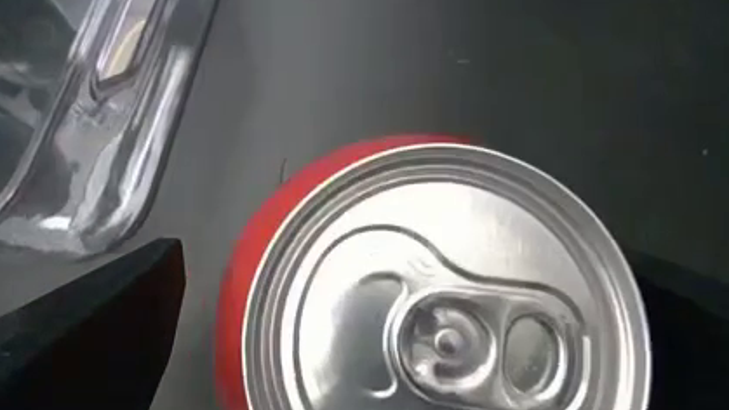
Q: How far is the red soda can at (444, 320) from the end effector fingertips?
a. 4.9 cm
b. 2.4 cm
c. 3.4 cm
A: c
